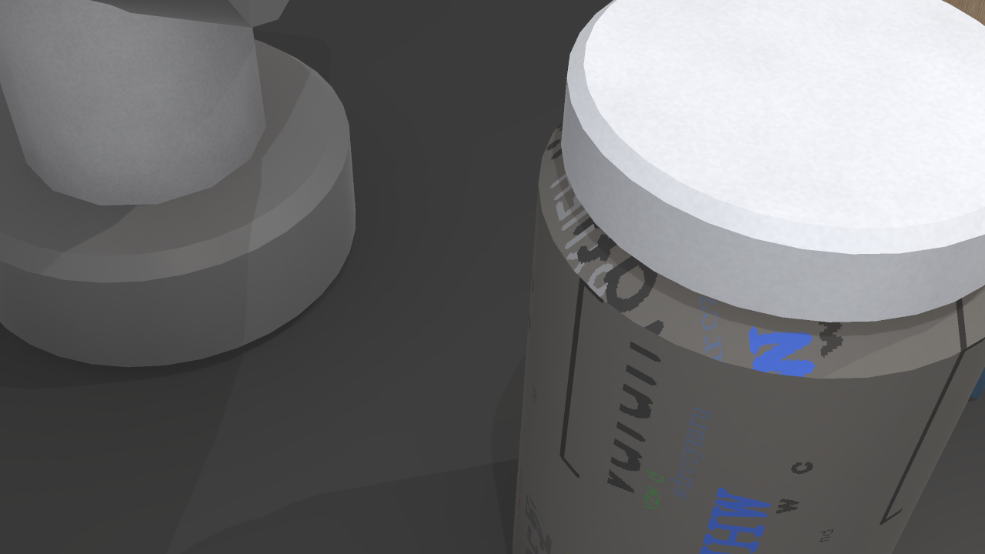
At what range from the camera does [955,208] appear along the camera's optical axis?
0.130 meters

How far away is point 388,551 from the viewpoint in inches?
9.22

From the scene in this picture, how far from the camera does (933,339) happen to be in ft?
0.461

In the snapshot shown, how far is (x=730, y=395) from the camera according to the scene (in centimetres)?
14.3

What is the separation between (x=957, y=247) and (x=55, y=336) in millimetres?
198

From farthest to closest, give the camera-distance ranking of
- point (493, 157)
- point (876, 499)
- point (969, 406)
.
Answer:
point (493, 157)
point (969, 406)
point (876, 499)

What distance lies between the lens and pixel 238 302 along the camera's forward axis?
0.845 feet

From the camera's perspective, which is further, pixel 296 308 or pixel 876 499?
pixel 296 308

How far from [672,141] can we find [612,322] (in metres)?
0.025

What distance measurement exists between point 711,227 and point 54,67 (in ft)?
0.501

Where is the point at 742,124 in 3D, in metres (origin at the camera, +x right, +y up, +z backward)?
(0.030, 0.019, -0.140)

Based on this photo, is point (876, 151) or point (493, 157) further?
point (493, 157)

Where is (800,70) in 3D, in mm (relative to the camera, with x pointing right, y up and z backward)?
(40, 27, -149)

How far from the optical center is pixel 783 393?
141mm

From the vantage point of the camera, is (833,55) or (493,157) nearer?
(833,55)

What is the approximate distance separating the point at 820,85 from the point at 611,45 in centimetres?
2.7

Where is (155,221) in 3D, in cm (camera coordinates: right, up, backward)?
(-7.3, 1.2, -25.0)

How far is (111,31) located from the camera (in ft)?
0.732

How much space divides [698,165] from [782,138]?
0.012 meters

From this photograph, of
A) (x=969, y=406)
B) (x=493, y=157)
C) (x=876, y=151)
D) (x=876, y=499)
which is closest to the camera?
(x=876, y=151)

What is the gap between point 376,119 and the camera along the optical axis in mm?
335

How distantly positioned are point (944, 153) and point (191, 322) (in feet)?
0.557

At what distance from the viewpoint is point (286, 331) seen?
27.6 centimetres
